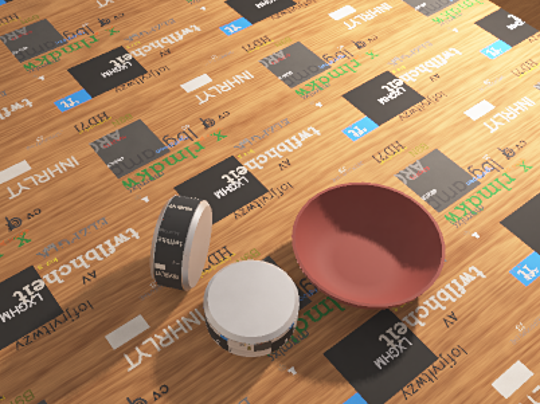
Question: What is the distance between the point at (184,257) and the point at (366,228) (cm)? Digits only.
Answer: 20.2

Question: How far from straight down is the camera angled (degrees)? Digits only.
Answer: 39

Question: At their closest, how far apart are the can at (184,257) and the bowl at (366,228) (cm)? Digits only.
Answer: 7.8

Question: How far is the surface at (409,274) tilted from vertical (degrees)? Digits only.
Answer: 58

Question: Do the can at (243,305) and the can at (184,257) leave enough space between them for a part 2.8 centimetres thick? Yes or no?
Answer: No.

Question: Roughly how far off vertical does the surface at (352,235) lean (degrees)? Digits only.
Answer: 88

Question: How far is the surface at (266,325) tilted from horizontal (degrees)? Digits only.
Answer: 1

